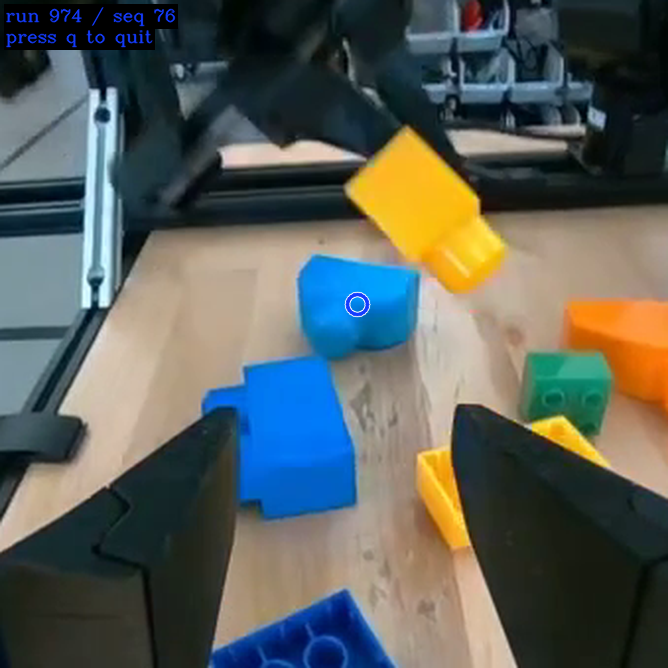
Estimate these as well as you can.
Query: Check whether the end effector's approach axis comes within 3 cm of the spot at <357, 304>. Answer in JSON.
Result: {"value": false}
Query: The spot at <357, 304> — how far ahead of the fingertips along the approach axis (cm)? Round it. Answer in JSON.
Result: {"value_cm": 21}
